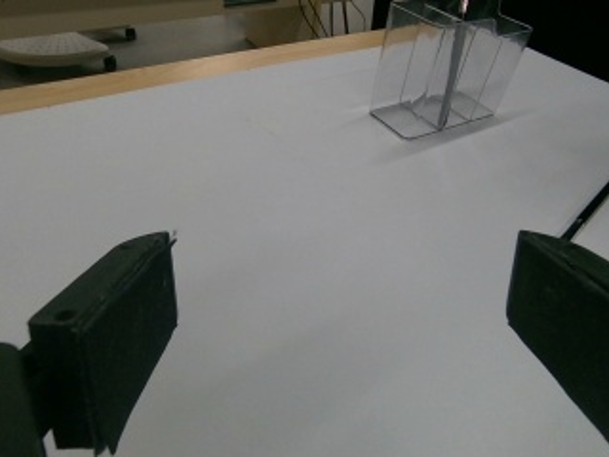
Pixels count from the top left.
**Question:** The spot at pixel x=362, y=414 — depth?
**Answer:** Somewhere near 196 millimeters.

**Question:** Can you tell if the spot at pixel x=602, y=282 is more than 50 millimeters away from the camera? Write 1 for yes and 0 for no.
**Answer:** 1

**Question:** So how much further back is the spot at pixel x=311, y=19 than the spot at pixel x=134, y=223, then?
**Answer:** 1340 millimeters.

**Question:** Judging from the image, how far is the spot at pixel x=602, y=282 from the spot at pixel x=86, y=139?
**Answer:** About 363 millimeters.

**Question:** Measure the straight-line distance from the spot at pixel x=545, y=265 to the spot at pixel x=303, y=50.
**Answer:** My estimate is 529 millimeters.

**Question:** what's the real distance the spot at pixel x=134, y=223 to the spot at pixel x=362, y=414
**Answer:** About 186 millimeters apart.

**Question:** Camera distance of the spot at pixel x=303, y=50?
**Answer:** The camera is 553 millimeters from the spot at pixel x=303, y=50.

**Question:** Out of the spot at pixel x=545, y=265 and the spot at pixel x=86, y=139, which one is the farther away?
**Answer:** Farther: the spot at pixel x=86, y=139

